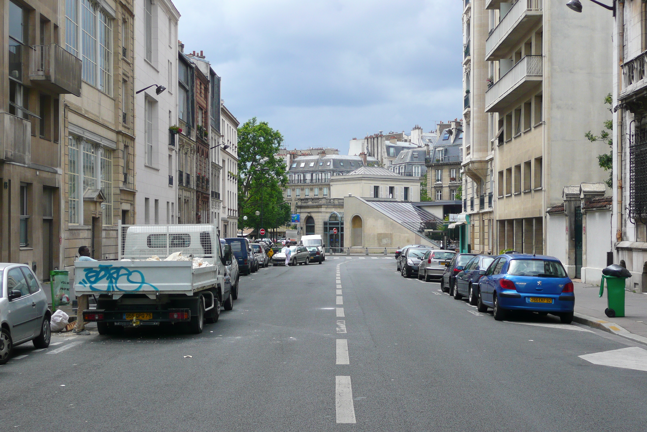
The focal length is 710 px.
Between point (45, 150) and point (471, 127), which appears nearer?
point (45, 150)

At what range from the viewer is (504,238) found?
40.0 metres

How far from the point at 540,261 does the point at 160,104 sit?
101ft

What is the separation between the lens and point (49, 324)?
1147cm

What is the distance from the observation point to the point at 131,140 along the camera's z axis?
35281mm

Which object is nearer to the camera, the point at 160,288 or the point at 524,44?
the point at 160,288

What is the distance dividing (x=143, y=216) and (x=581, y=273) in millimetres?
22950

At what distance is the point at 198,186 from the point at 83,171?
27256 millimetres

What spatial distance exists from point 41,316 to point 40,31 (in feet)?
52.6

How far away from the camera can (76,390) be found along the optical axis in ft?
25.3

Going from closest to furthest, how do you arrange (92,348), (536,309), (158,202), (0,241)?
1. (92,348)
2. (536,309)
3. (0,241)
4. (158,202)

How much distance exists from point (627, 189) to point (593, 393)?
1538 centimetres

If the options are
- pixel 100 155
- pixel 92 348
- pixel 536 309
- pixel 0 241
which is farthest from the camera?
pixel 100 155

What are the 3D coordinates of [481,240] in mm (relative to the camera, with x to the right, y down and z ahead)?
(10257, 1598, 45906)

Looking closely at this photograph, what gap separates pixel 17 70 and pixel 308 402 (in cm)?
1896

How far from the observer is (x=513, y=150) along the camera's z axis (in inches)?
1459

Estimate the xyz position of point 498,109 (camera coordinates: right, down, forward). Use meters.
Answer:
(9.55, -5.80, 38.62)

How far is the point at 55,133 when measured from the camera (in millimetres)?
25188

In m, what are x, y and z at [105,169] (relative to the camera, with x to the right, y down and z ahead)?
(-9.91, -2.10, 32.22)

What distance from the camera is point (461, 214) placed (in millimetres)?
53312

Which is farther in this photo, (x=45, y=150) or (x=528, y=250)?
(x=528, y=250)

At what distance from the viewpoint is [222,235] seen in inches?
2810

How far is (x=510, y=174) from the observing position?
38.5 meters
